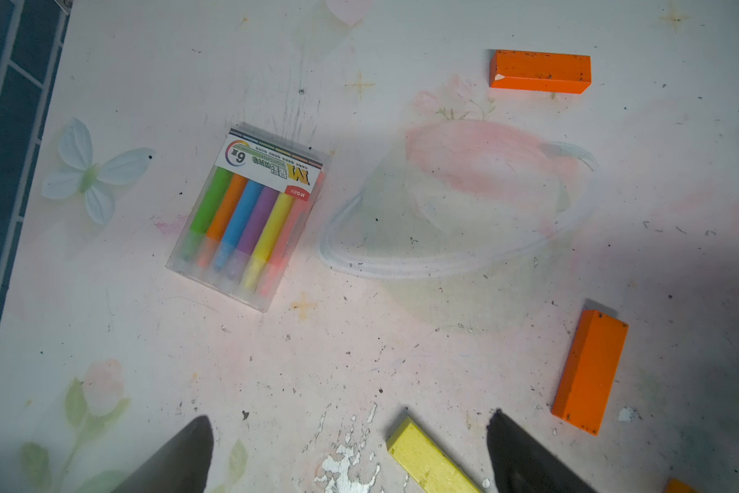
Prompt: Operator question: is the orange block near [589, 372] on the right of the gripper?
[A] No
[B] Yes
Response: [B] Yes

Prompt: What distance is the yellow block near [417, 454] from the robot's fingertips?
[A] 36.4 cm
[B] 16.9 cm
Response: [B] 16.9 cm

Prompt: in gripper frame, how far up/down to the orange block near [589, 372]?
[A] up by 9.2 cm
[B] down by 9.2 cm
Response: [B] down by 9.2 cm

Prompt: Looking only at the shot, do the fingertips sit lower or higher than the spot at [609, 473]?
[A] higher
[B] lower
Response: [A] higher

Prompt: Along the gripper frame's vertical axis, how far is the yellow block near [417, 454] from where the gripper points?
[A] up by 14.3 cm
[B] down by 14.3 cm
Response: [B] down by 14.3 cm

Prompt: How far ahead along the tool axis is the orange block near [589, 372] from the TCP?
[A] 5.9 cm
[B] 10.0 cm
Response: [B] 10.0 cm

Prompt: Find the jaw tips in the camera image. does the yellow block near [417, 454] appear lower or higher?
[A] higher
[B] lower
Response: [B] lower

